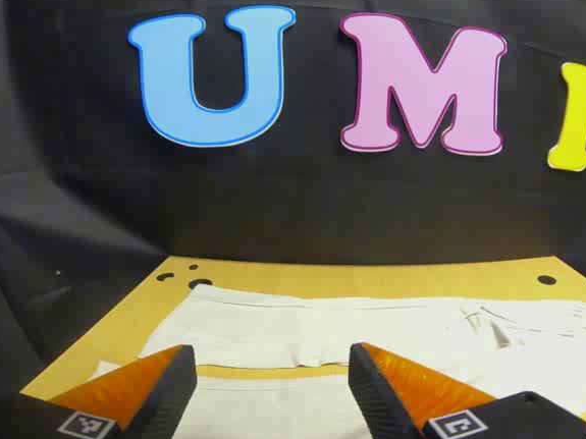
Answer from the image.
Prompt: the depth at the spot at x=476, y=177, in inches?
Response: Approximately 24.6 inches.

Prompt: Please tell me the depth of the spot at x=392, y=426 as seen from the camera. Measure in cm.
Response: Close to 8.7 centimeters.

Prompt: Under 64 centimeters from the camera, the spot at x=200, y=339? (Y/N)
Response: Y

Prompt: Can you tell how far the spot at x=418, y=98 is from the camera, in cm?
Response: 54.8 centimeters or so.

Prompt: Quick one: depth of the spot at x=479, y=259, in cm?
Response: It's roughly 74.6 centimeters from the lens.

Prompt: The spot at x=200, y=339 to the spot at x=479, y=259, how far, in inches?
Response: 27.3 inches

